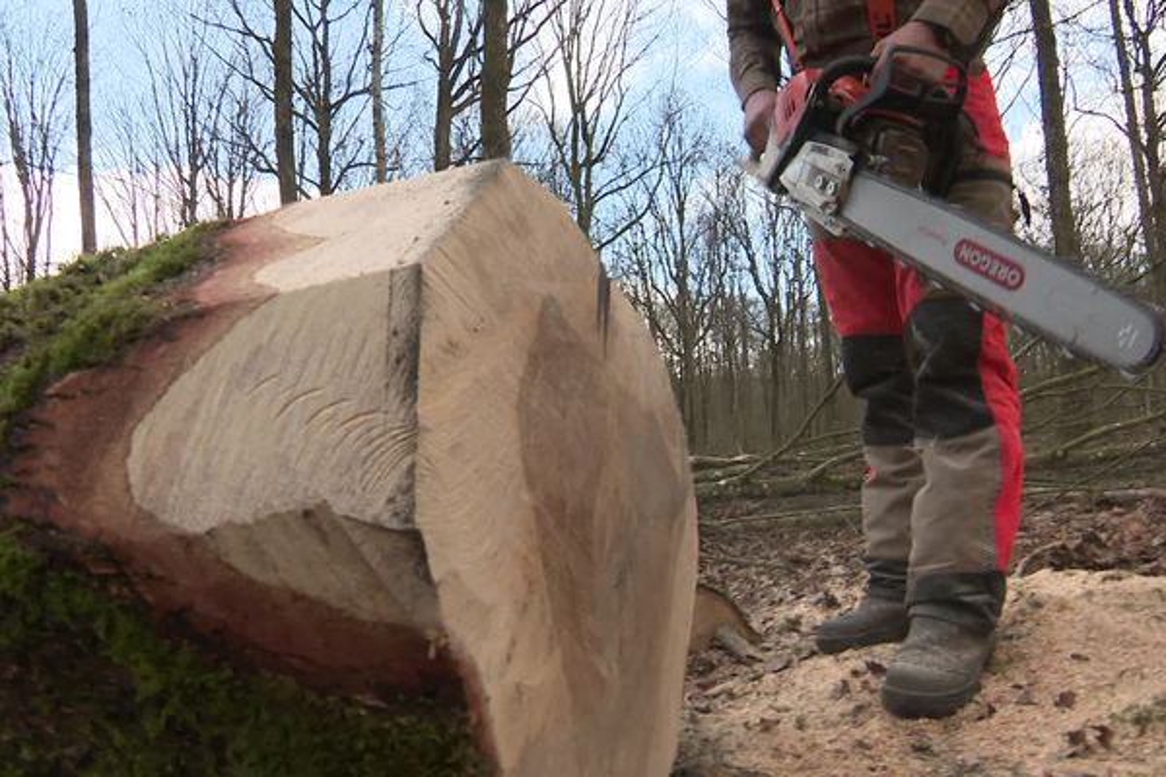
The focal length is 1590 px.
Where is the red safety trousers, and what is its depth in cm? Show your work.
Position in the image: (931, 391)
Edge pixels: (939, 597), (970, 76)
Span in the image = √((970 - 939)² + (597 - 76)²) = 522 px
Real span ≈ 84.3 cm
Distance from the camera = focal length × real span / span in the image = 1590 × 84.3 / 522 = 256.8 cm
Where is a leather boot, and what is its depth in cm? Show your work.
Position in the image: (943, 643)
Edge pixels: (908, 715), (978, 574)
Span in the image = √((978 - 908)² + (715 - 574)²) = 157 px
Real span ≈ 25.1 cm
Distance from the camera = focal length × real span / span in the image = 1590 × 25.1 / 157 = 254.2 cm
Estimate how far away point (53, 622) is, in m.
1.859
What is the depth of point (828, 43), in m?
2.778
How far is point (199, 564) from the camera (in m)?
1.766
